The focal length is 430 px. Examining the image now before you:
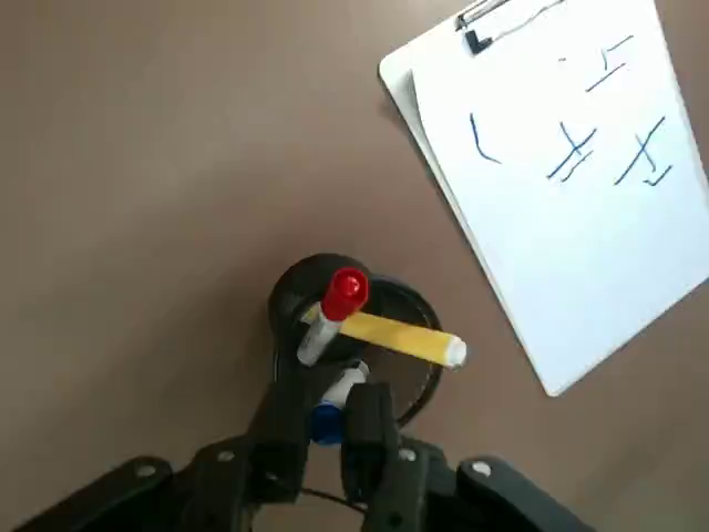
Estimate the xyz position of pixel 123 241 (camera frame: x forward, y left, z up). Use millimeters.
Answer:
(263, 145, 18)

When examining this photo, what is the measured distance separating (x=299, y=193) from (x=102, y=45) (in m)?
0.139

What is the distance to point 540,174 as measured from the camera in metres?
0.328

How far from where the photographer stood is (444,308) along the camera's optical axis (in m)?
0.331

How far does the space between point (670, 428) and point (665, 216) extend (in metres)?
0.215

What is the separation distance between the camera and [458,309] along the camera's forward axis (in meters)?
0.334

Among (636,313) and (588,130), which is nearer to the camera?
(588,130)

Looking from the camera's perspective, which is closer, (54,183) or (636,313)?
(54,183)

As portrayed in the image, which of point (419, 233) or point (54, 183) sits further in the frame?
point (419, 233)

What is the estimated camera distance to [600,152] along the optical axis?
339mm

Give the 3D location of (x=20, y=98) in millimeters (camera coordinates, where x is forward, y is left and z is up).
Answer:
(236, 187, 96)

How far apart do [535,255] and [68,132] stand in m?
0.331

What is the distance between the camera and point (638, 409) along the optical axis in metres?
0.405

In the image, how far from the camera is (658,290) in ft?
1.254

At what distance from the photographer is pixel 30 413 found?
0.267 metres

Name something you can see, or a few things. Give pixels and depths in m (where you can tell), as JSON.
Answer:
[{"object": "blue pen", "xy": [329, 418]}, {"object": "black cup", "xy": [290, 296]}, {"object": "red pen", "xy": [345, 289], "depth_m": 0.174}]

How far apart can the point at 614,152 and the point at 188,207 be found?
1.069 feet

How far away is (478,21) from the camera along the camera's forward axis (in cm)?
29.2
